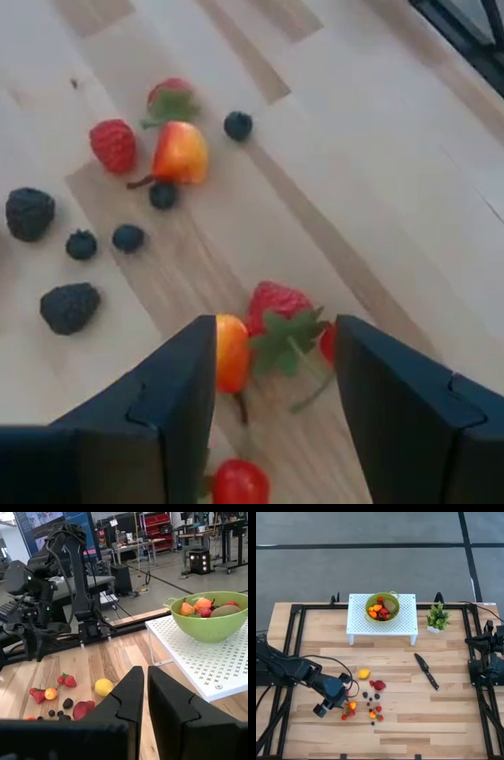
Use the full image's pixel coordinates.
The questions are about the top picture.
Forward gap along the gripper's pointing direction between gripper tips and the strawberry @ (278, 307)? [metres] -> 0.077 metres.
